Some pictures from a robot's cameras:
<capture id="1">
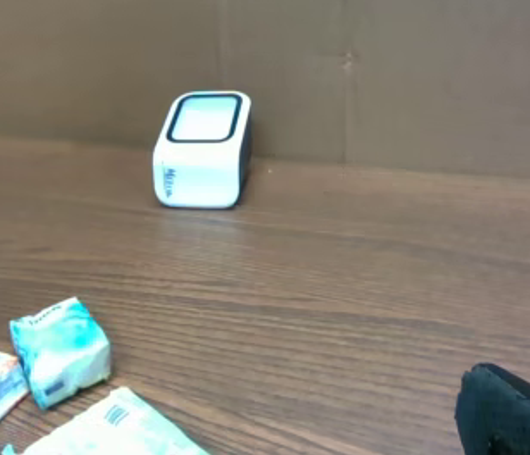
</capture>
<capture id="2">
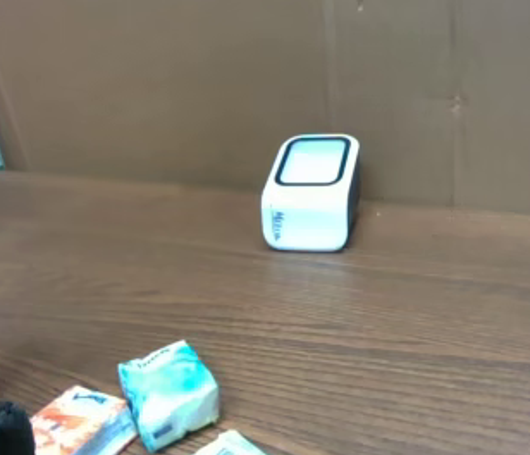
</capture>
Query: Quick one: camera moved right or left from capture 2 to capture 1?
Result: right
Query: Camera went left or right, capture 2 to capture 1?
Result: right
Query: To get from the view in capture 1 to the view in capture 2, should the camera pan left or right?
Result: left
